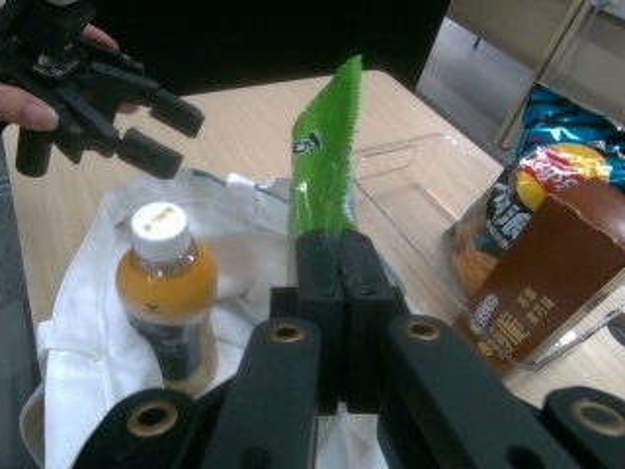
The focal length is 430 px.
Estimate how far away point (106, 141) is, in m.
0.28
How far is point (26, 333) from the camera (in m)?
0.38
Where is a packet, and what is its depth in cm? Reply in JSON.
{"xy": [575, 149], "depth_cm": 30.6}
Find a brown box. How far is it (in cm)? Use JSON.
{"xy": [590, 237], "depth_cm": 22.9}
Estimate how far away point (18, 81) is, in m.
0.26
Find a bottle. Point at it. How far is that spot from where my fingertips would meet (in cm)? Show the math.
Where the fingertips would meet: at (324, 260), depth ≈ 11.2 cm
Bottle: at (165, 270), depth ≈ 23.3 cm
Ahead = object depth - fingertip depth = 23.3 - 11.2 = 12.1 cm
Right of the fingertips ≈ -7.8 cm
Down from the fingertips ≈ 1.3 cm
Straight-line distance = √(ahead² + right² + down²) = √(12.1² + (-7.8)² + 1.3²) = 14.5 cm
